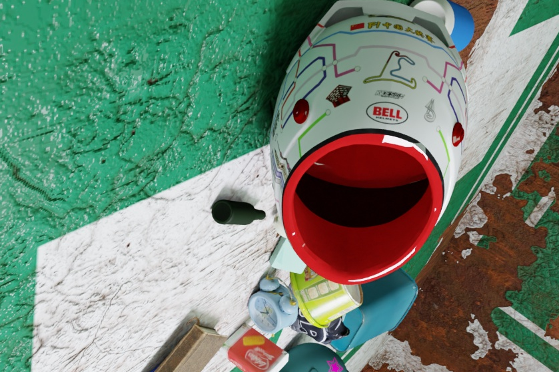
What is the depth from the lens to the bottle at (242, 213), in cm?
83.8
